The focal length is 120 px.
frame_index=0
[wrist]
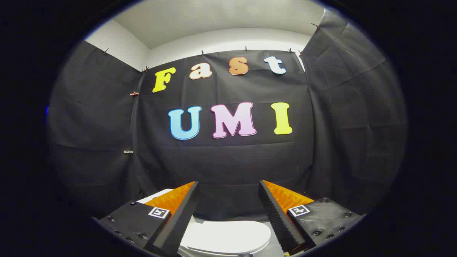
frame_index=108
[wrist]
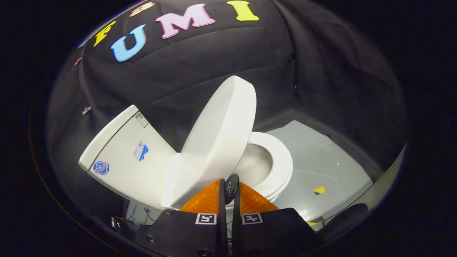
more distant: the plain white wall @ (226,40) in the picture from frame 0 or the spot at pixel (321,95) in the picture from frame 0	The plain white wall @ (226,40) in the picture from frame 0.
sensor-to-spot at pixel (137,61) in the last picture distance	510 millimetres.
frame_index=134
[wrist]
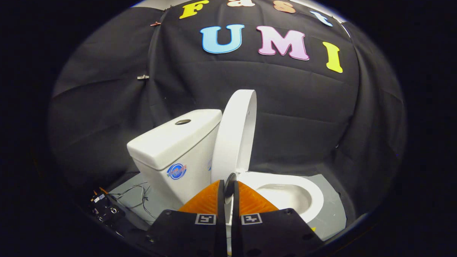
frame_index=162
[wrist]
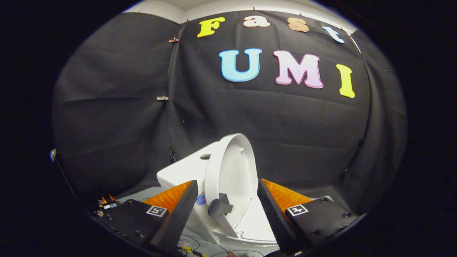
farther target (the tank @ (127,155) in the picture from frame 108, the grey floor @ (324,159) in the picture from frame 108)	The grey floor.
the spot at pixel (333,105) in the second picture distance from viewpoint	551 millimetres.
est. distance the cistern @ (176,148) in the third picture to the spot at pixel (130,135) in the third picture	956 millimetres.
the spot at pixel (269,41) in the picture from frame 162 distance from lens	693 millimetres.
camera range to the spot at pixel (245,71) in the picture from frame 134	696 millimetres.
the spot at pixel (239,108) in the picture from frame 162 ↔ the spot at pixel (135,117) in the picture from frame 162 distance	828 millimetres.
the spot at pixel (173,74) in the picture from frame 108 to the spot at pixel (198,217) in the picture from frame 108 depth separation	562 millimetres.
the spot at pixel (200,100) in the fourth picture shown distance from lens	933 millimetres.
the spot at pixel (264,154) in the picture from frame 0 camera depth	878 millimetres.
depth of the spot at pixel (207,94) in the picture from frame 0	1078 millimetres.
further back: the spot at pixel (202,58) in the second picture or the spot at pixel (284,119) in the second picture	The spot at pixel (284,119) in the second picture.
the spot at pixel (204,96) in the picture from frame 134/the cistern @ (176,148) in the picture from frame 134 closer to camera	The cistern @ (176,148) in the picture from frame 134.
